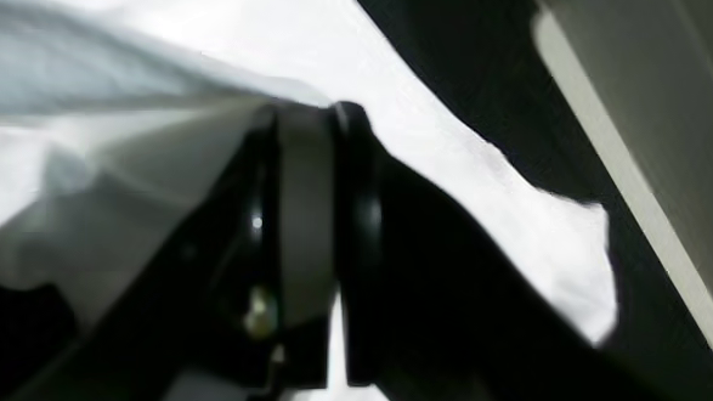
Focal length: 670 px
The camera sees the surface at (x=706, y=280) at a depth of 71.9 cm.
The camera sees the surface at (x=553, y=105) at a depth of 59.1 cm.
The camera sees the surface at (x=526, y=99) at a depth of 55.9 cm.
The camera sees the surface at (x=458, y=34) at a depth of 51.1 cm.
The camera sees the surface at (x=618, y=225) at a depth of 61.1 cm.
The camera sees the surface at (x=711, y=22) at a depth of 58.2 cm.
